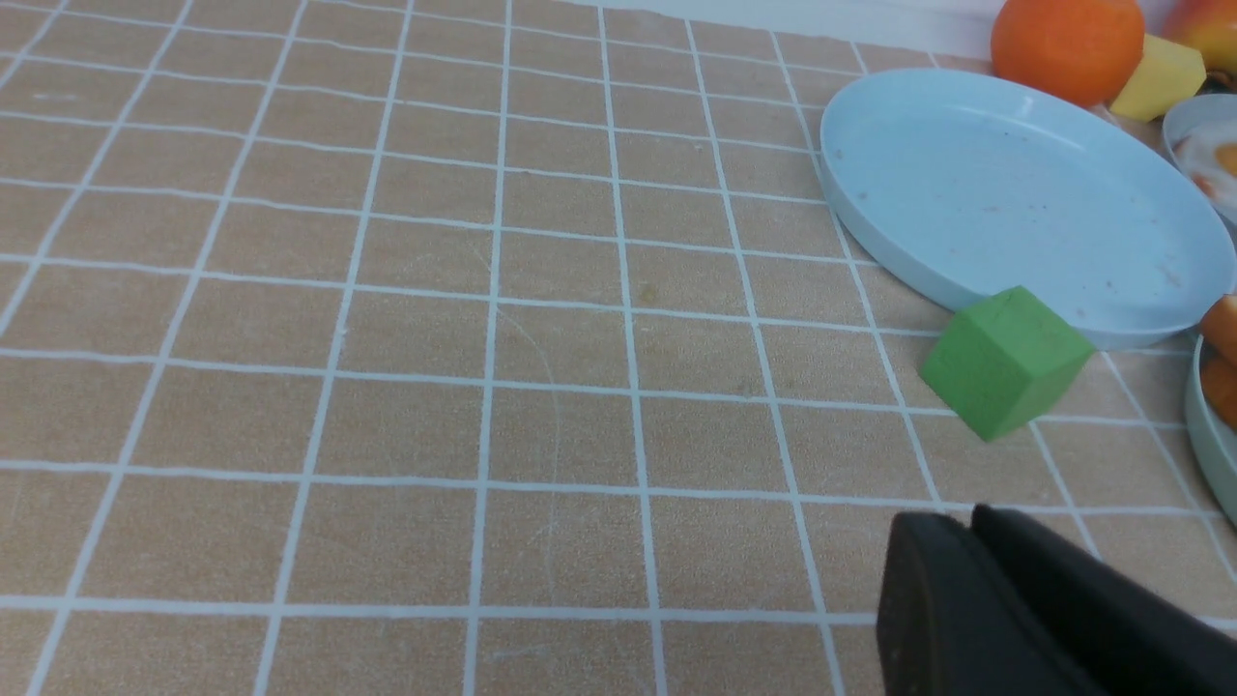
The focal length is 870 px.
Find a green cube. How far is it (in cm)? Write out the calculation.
Position in the image: (1005, 361)
Opposite edges: (958, 416), (1048, 307)
Size in the image = √((1048 − 958)² + (416 − 307)²) = 141 px
Real size ≈ 4.8 cm
Depth = focal length × real size ÷ size in the image = 870 × 4.8 ÷ 141 = 29.6 cm
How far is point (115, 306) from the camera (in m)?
0.271
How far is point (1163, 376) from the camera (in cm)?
34.2
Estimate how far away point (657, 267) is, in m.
0.332
